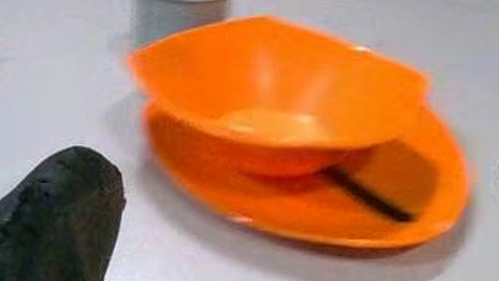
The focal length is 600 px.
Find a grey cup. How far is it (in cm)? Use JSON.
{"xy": [181, 5], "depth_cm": 43.9}
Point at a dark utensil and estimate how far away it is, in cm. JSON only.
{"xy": [364, 195], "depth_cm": 36.8}
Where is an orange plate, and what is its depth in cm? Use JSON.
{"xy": [425, 189], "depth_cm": 38.0}
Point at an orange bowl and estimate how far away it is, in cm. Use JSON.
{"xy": [278, 92], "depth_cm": 43.1}
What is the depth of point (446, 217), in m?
0.351
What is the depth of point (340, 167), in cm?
39.4
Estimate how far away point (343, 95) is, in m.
0.417
